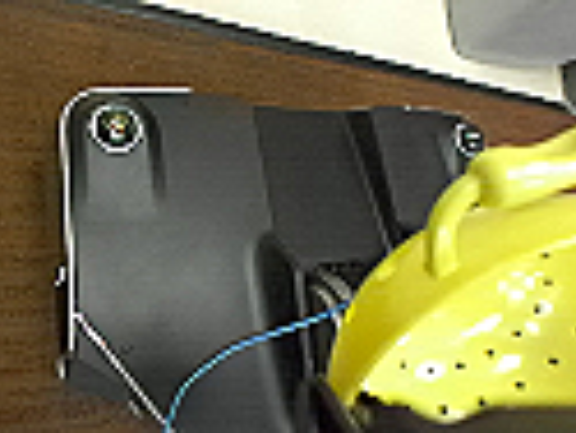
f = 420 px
Input: From this vantage point, how far off is the point at <195, 214>?
A: 18.6in
B: 65.8in
C: 28.4in
D: 43.2in
Output: A
Input: The point at <191, 186> is less than 10in from camera, true?
A: No
B: Yes
Output: A
Input: What is the Euclidean distance between the point at <89, 181> and the point at <195, 214>?
A: 7.2in
B: 3.0in
C: 4.7in
D: 2.0in
Output: C
